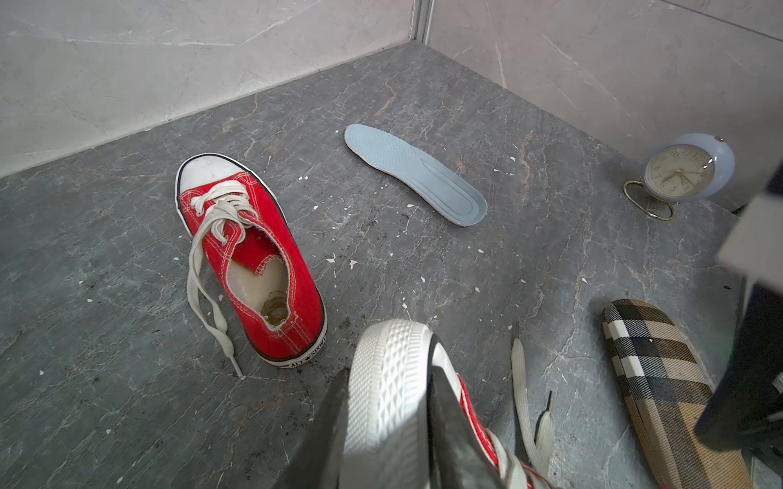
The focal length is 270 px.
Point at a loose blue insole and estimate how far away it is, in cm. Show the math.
Position in the image: (414, 172)
Edge pixels: (349, 125), (483, 218)
Apparent size = sqrt((483 - 349)^2 + (218 - 125)^2) = 163 px
Physical size: about 24.0 cm
Depth = focal length * physical size / apparent size = 270 * 24.0 / 163 = 39.8 cm
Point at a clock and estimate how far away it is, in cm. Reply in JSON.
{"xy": [686, 166], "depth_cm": 36.7}
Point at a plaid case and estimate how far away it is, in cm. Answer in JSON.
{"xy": [660, 389], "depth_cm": 23.4}
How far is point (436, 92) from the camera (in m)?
0.538
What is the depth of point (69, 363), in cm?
22.6
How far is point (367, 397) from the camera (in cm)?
7.9
